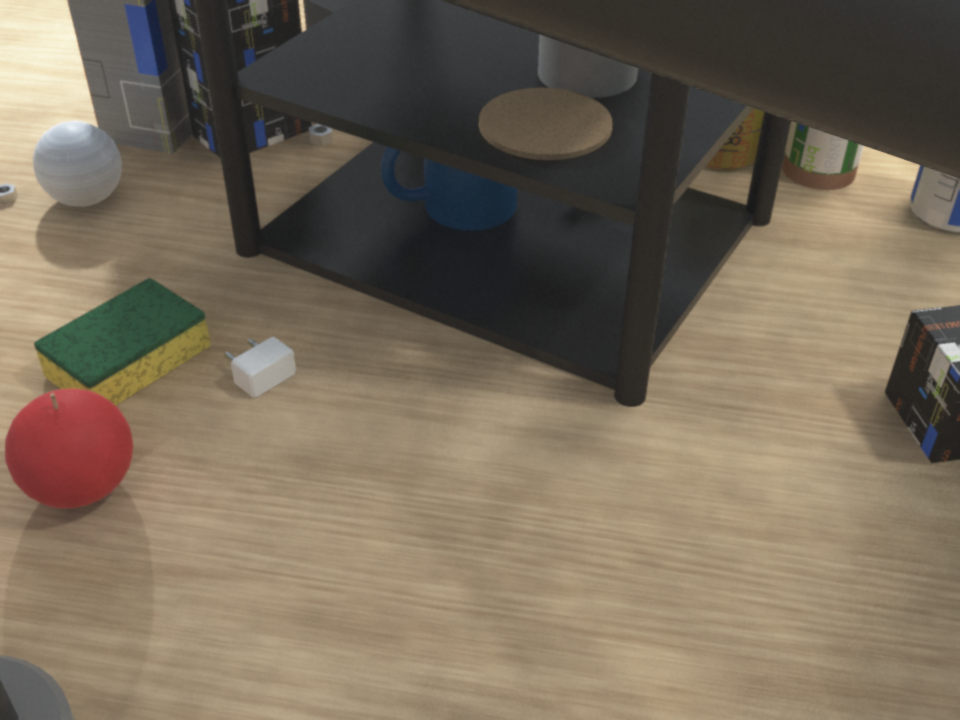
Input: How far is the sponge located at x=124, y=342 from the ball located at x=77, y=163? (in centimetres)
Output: 20.4 cm
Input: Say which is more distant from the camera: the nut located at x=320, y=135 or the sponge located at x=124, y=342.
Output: The nut
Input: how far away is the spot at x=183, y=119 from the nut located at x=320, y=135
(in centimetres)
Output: 11.9 cm
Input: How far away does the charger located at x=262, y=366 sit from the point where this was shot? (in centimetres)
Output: 73.5 cm
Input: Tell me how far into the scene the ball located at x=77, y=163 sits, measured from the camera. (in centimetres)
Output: 86.7 cm
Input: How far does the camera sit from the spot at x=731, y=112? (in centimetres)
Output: 74.8 cm
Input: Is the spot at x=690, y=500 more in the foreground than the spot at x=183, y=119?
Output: Yes
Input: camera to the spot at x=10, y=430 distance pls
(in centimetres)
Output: 64.5 cm
